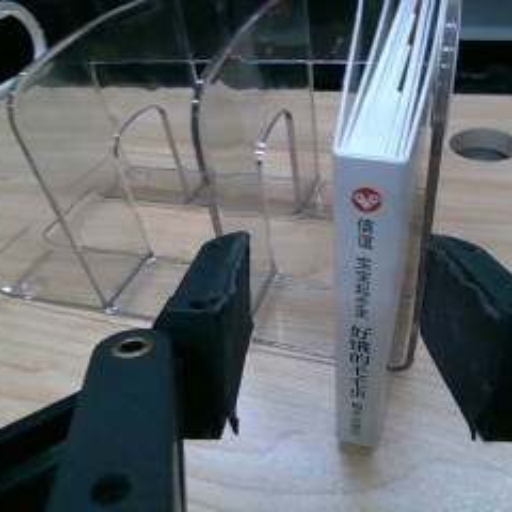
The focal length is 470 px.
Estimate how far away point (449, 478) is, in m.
0.173
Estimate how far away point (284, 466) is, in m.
0.183
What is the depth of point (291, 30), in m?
0.242
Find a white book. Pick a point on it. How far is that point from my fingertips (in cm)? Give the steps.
Where the fingertips would meet: at (336, 282), depth ≈ 11.2 cm
White book: at (380, 116), depth ≈ 11.0 cm
Ahead = object depth - fingertip depth = 11.0 - 11.2 = -0.2 cm
Right of the fingertips ≈ 1.0 cm
Down from the fingertips ≈ -4.0 cm
Total distance = √(ahead² + right² + down²) = √((-0.2)² + 1.0² + (-4.0)²) = 4.1 cm
